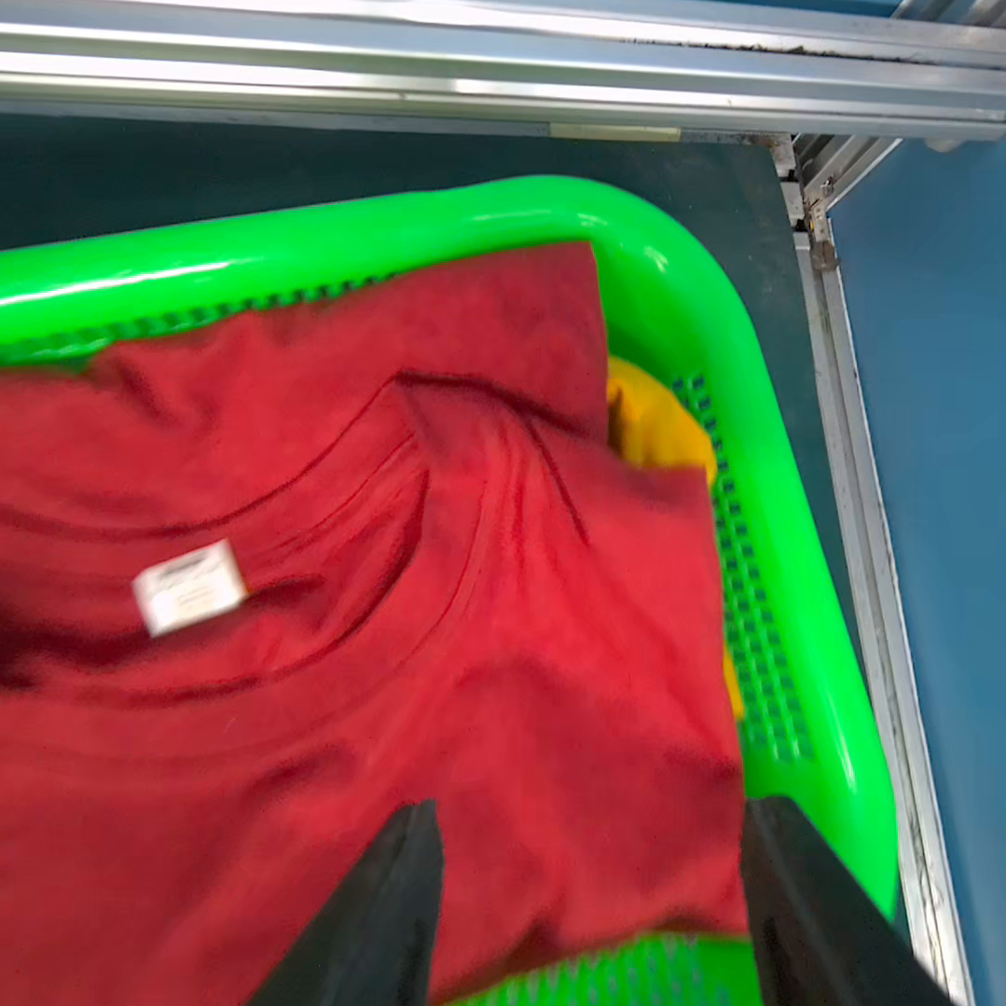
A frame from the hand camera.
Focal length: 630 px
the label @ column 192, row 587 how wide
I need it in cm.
about 2.0 centimeters

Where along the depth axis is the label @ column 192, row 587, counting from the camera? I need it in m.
about 0.193 meters

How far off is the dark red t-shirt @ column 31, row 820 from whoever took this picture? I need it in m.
about 0.179 meters

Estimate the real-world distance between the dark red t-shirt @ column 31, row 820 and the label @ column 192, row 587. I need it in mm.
about 73 millimeters

